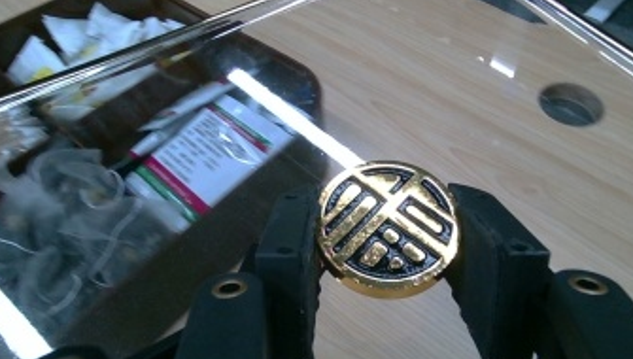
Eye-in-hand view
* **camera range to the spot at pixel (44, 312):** 0.20 m
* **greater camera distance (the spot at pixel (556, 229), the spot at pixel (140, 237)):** the spot at pixel (556, 229)
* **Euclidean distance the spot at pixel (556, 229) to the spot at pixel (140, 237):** 0.24 m
